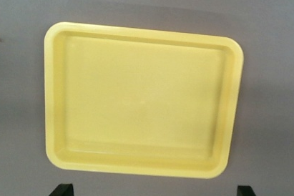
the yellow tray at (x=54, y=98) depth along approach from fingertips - 12.8 inches.
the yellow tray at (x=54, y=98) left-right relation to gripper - Left.
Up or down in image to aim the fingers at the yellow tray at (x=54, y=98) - Up.
